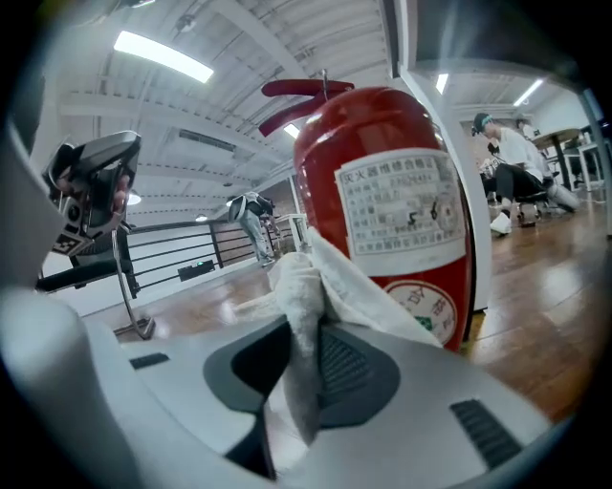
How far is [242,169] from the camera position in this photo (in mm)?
4171

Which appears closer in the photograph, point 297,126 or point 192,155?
point 192,155

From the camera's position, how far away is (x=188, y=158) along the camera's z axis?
272.5 centimetres

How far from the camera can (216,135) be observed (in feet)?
7.082

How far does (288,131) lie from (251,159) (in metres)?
1.913

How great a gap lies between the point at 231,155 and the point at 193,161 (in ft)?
3.861

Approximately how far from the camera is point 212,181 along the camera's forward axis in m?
3.883

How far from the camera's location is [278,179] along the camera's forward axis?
185.28 inches

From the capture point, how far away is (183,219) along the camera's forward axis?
18.261ft

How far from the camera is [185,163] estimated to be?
2.865 m

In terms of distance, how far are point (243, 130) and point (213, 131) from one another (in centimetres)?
75.2

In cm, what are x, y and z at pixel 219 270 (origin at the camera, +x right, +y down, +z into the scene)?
(-146.3, 47.4, 217.8)

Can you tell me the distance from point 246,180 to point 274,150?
6.089 ft

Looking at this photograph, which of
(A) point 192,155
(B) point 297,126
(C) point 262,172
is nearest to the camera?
(A) point 192,155

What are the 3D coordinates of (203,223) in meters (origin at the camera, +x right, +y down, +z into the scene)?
(-1.744, -0.313, 2.114)

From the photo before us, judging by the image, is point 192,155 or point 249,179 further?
point 249,179

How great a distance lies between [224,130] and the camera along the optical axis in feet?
7.468
